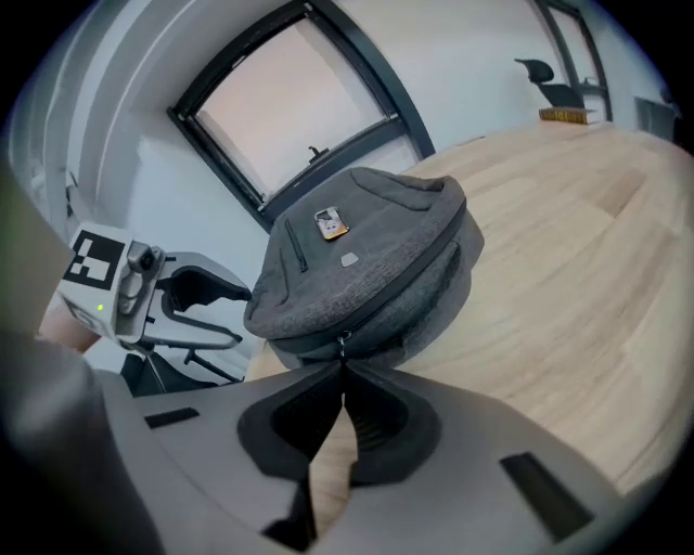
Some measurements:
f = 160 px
Pick the nearer of the point at 226,317 and the point at 246,199. Answer: point at 246,199
How far from the camera would you say the point at 267,191 is, in centimetres? Number only. Answer: 79.3
5.8 centimeters: is the point at 409,370 farther than that from the camera? Answer: yep
Find the distance between the point at 240,193 and the camera. (in centimetres) Number only. Answer: 70.7
Estimate the camera's range to the point at 347,129. (in centimetres) Number only. Answer: 62.6
What is the direct line distance between the point at 240,193 and the point at 246,199, in centimetres? Number only. Answer: 4.9
I'd like the distance from the camera to the point at 204,235. (in centimetres) Number only. Answer: 62.9
